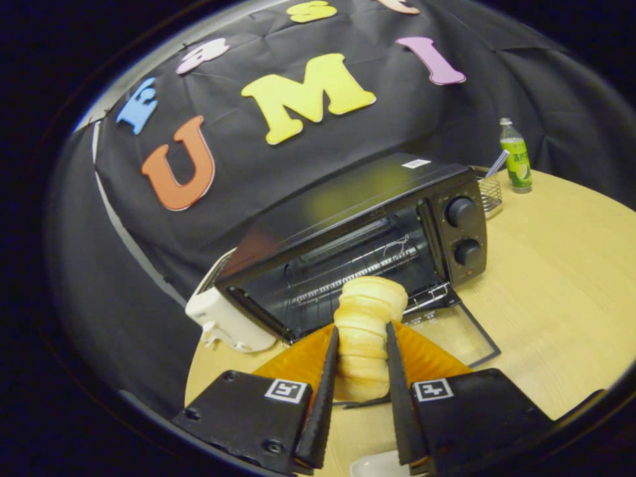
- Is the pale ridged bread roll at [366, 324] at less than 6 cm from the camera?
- No.
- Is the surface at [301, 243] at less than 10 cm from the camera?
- No.
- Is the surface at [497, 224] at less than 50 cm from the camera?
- Yes.
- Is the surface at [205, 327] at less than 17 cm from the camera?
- No.
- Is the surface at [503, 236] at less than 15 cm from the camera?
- No.
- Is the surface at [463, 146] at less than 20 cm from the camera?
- No.
